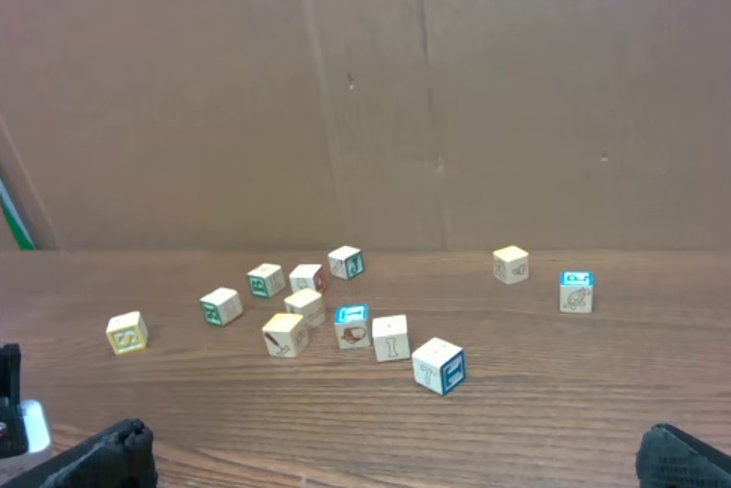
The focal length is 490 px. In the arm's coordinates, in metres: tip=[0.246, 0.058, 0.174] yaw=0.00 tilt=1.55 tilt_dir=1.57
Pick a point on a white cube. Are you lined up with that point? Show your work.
White cube: at (389, 328)
Spot straight below the gripper: below the picture
Offset right in the picture ≈ -0.037 m
Offset up in the picture ≈ 0.301 m
Picture right, in the arm's axes = (cos(yaw), sin(yaw)) = (cos(0.00), sin(0.00)) = (1.000, 0.000)
Picture up, in the arm's axes = (-sin(yaw), cos(yaw)) = (0.000, 1.000)
Move = offset right × picture right + offset up × picture up = -0.037 × (1.000, 0.000) + 0.301 × (0.000, 1.000) = (-0.037, 0.301) m
New position = tip + move = (0.246, 0.058) + (-0.037, 0.301) = (0.209, 0.359) m
Length of the move = √((-0.037)² + 0.301²) = 0.303 m
Lined up (within 0.02 m)? 0.303 ≥ 0.02, so no
